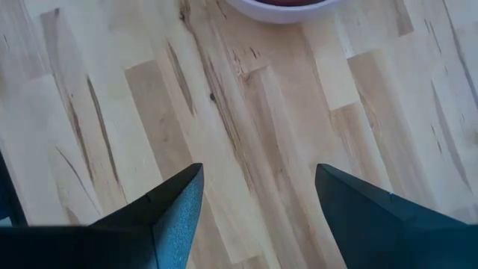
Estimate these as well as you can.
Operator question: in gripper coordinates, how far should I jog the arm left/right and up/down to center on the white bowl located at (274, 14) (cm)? 2.1 centimeters right, 8.1 centimeters up
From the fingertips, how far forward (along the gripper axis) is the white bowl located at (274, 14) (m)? Approximately 0.145 meters
